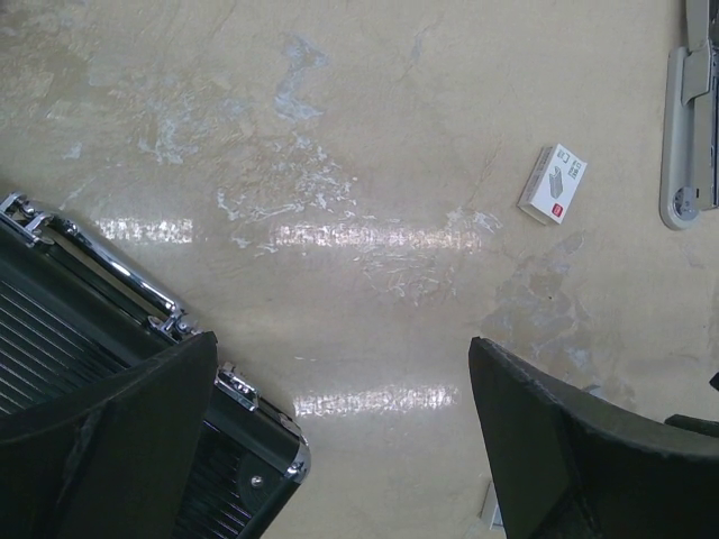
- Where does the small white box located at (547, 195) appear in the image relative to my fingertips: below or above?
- above
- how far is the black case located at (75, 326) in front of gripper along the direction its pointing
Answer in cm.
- about 3.7 centimeters
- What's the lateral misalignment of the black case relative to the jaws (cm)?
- 12.8 centimeters left
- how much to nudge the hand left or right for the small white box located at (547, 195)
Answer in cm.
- 14.2 centimeters right
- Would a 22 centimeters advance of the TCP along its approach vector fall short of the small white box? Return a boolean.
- false
